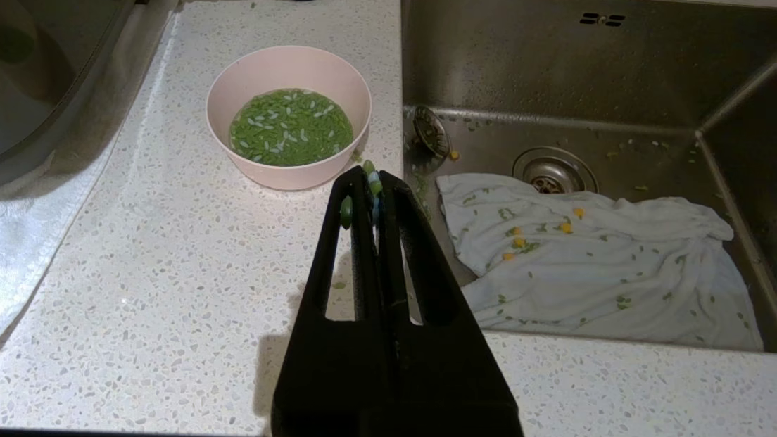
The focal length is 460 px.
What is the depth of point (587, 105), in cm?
64.0
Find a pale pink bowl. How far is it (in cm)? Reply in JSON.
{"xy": [288, 115], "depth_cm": 37.3}
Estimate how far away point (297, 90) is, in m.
0.385
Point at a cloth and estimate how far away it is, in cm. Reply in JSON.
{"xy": [595, 253], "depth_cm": 55.5}
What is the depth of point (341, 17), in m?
0.458
